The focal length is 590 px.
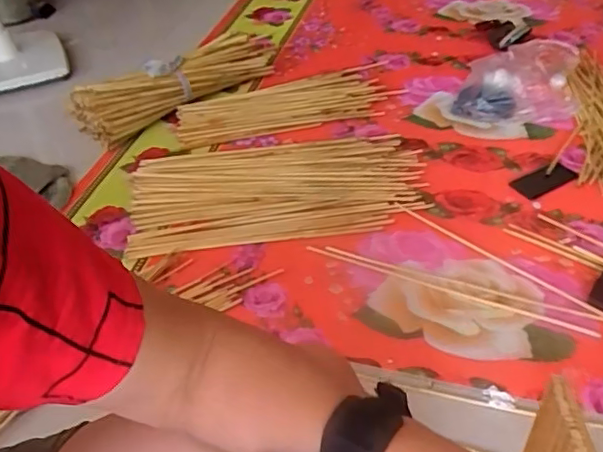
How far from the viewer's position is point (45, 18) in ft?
6.72

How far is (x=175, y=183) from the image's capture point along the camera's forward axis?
1.30 m

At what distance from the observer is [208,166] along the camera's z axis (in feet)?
4.40

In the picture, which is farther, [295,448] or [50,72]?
[50,72]

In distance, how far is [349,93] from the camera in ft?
5.29

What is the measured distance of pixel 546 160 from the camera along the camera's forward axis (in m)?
1.43

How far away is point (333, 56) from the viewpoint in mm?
1826

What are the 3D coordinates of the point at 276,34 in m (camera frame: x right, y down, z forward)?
(-0.079, -0.602, 1.838)

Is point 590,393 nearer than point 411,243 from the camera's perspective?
Yes

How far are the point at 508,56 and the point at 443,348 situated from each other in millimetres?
962

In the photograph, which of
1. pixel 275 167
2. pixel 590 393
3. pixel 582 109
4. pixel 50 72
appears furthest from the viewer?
pixel 50 72

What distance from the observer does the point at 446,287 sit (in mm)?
1122

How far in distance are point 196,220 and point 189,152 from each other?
0.735 feet

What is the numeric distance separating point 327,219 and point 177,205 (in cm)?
32.9

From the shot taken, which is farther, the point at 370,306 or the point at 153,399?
the point at 370,306

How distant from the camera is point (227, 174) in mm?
1318

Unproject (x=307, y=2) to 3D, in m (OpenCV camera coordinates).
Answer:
(0.021, -0.802, 2.099)

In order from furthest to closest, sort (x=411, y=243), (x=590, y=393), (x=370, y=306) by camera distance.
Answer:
1. (x=411, y=243)
2. (x=370, y=306)
3. (x=590, y=393)

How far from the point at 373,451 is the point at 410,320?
77.2cm

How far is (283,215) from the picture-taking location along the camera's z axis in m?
1.27

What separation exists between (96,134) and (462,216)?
2.976 ft

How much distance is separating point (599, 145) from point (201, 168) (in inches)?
38.22

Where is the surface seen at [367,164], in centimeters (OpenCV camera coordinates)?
(15.3, -14.3, 135.6)
